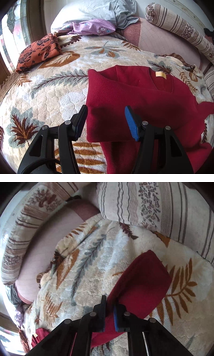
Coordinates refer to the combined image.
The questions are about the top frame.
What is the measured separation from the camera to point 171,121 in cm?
12.9

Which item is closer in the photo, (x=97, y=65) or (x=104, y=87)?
(x=104, y=87)

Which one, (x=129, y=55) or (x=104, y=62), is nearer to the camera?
(x=104, y=62)

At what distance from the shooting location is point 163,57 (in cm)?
37.1

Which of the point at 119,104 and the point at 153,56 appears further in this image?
the point at 153,56

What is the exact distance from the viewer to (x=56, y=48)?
0.26 meters

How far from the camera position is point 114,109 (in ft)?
0.46

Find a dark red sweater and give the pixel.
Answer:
[140, 93]

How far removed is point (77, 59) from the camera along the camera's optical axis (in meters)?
0.27

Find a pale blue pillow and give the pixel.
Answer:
(85, 12)

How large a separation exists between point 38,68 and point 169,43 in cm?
71.0

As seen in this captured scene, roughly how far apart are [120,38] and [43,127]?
1.600 feet

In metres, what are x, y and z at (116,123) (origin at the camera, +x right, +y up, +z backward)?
(0.016, -0.057, -0.125)

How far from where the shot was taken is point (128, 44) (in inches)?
15.11

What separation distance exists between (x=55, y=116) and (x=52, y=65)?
19.8 cm

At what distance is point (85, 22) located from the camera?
33.3cm

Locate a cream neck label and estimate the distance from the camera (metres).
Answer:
[160, 74], 0.230 metres

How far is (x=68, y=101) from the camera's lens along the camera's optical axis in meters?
0.17

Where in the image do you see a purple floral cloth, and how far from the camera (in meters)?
(92, 27), 0.314 meters

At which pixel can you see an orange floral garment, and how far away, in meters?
(39,52), 0.225 meters

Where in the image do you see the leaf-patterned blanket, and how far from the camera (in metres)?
(60, 87), 0.188 metres

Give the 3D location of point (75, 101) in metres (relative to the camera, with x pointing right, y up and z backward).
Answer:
(-0.064, -0.030, -0.168)

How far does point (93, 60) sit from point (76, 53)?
9.8cm
